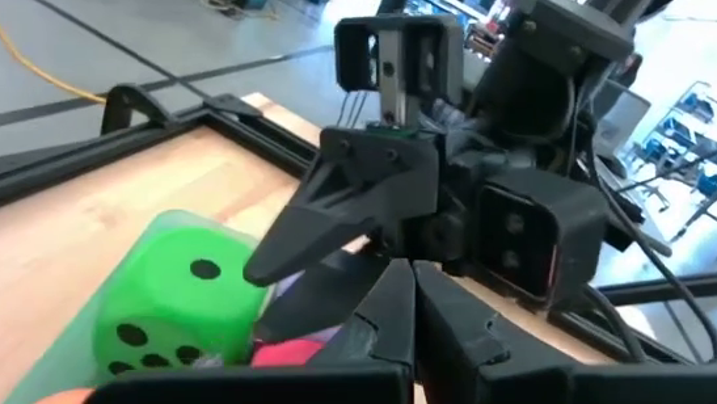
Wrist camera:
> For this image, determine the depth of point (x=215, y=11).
around 399.3 centimeters
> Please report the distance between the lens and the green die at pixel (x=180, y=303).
around 23.3 centimeters
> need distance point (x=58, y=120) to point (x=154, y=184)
around 181.3 centimeters
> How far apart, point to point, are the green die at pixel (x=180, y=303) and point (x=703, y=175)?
around 543.0 centimeters
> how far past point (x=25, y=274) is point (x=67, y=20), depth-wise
around 229.3 centimeters
